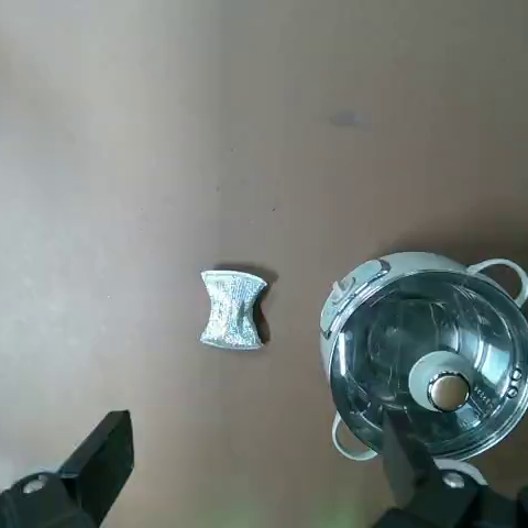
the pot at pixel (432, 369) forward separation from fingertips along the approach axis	28.3 cm
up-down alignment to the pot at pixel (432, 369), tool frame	8.7 cm down
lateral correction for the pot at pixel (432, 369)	Right
